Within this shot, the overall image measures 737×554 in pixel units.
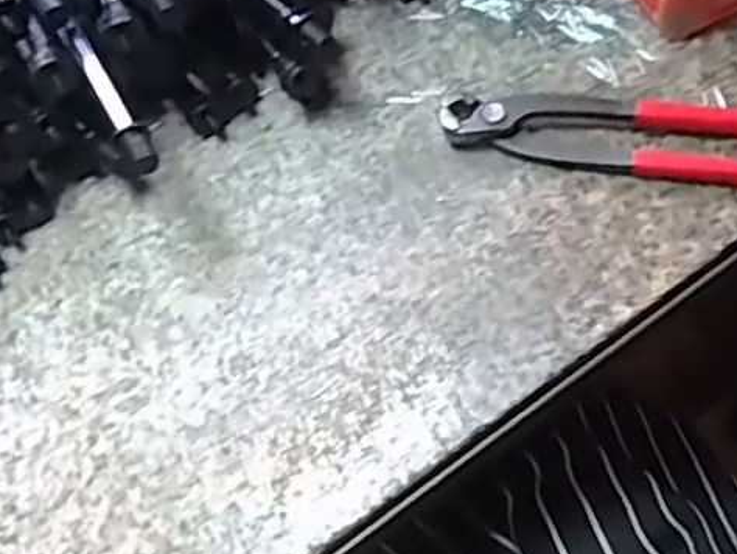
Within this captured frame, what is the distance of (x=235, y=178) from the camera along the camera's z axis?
45.4 centimetres

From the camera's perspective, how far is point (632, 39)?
1.476ft

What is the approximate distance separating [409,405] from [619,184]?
148 millimetres

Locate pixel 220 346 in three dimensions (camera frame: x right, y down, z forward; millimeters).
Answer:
(-69, 33, 418)

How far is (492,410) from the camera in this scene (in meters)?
0.387

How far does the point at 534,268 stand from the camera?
40.9 cm

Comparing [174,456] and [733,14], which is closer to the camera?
[174,456]

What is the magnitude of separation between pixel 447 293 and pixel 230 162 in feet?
0.436

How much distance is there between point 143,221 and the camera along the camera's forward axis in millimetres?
452

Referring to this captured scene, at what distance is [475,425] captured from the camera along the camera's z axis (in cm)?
38.6

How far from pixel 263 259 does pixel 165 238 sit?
51 mm

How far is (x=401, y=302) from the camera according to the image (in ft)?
1.354

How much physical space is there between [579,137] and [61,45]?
241 millimetres

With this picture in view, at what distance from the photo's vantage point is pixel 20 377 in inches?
16.90

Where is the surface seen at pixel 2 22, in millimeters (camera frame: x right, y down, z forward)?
(-155, -108, 398)

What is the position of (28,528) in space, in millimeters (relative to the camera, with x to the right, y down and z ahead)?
(-149, 111, 399)

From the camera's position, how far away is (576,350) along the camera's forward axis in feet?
1.283

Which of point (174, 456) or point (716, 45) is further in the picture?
point (716, 45)

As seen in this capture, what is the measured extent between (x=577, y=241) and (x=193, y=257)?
0.186 meters

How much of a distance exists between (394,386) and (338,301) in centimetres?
5.1
